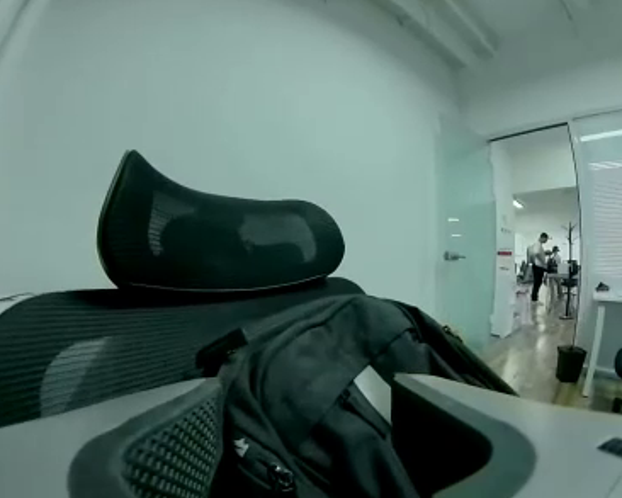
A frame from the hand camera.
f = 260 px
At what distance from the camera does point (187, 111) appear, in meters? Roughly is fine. 1.13 m
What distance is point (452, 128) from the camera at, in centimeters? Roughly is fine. 240 cm
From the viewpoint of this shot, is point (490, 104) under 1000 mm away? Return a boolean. False
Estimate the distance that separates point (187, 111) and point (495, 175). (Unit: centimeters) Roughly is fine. 327 cm
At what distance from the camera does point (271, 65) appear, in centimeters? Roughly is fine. 141 cm
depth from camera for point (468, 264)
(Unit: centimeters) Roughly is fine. 241 cm
